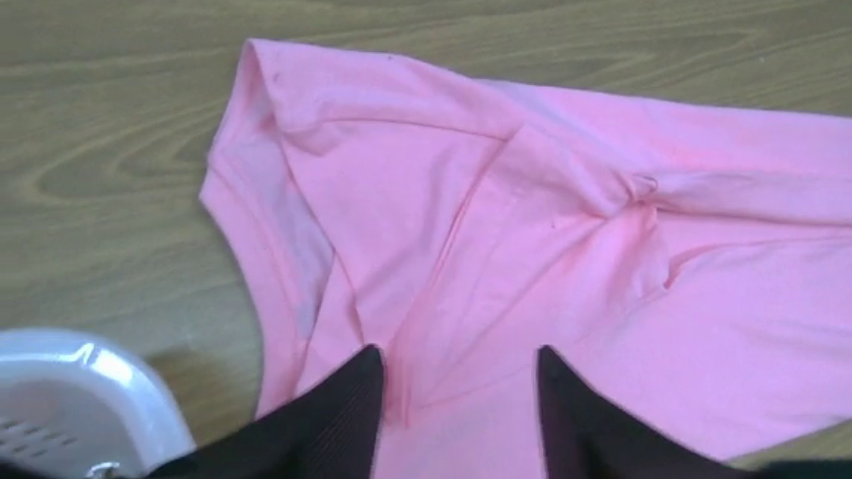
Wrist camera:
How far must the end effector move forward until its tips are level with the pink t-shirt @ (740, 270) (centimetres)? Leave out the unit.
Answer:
15.4
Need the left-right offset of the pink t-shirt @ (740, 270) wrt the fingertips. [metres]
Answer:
0.166 to the right
